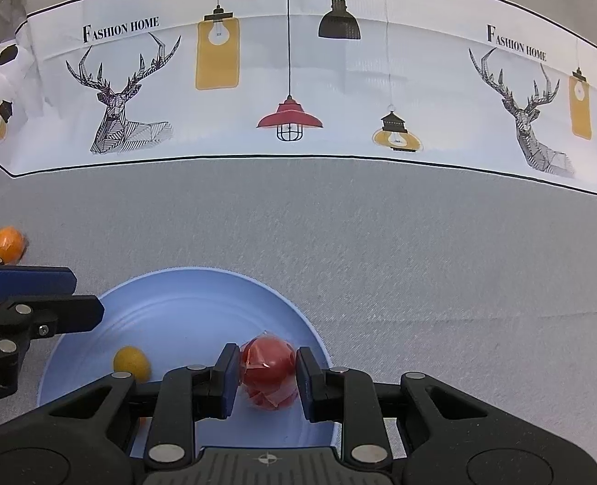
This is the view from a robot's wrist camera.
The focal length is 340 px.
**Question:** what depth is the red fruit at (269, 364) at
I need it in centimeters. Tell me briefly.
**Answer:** Measured from the camera, the red fruit at (269, 364) is 13.3 cm away.

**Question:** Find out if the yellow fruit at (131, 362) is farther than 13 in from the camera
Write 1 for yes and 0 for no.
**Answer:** 0

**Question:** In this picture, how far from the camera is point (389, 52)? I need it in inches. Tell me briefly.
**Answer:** Relative to the camera, point (389, 52) sits at a depth of 16.5 in.

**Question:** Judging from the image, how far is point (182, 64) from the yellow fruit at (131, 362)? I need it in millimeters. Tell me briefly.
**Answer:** Between point (182, 64) and the yellow fruit at (131, 362), the distance is 408 mm.

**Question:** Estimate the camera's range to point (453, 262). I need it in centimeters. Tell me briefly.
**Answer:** From where the picture was taken, point (453, 262) is about 29.3 cm away.

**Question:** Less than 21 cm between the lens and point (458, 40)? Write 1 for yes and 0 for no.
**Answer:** 0

